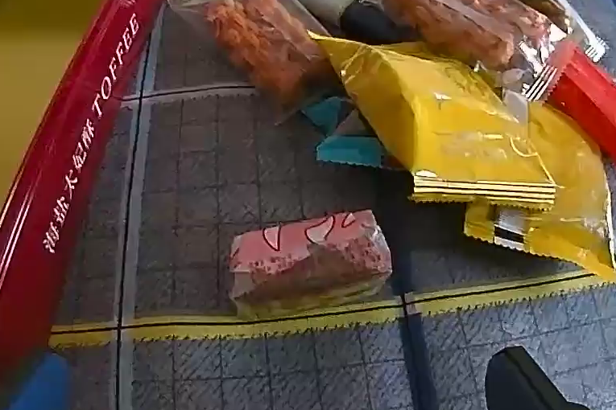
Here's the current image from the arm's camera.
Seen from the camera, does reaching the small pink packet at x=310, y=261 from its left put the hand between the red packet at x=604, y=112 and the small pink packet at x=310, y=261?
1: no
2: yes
1

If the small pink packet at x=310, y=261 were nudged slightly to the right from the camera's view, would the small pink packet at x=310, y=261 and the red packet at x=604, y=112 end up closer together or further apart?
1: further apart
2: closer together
2

